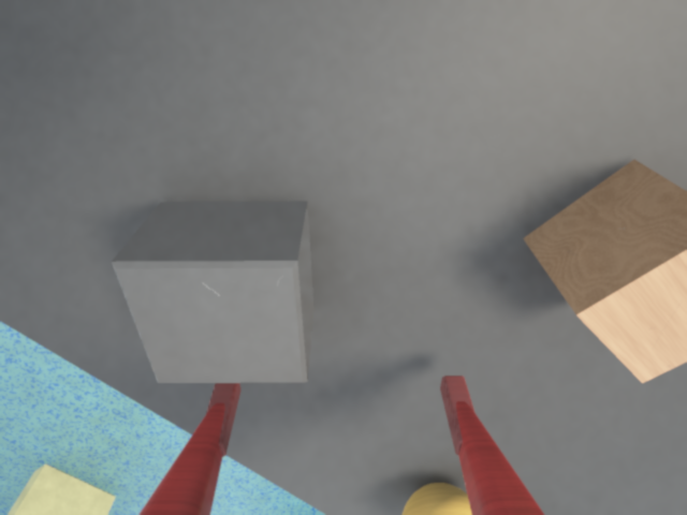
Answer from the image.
So how far away from us is the block seen at column 625, row 266 in this picture? Report lengths in cm. A rough figure will do. Number only.
Answer:
10
What's the range from the camera to the spot at pixel column 323, row 12? Report lengths in cm. A rough figure will do. Number only.
Answer:
9
What is the depth value of the spot at pixel column 321, row 247? Report lengths in cm. A rough figure will do. Number only.
Answer:
13
Estimate depth: the spot at pixel column 586, row 189. Report lengths in cm. A rough figure will do. Number only.
Answer:
12
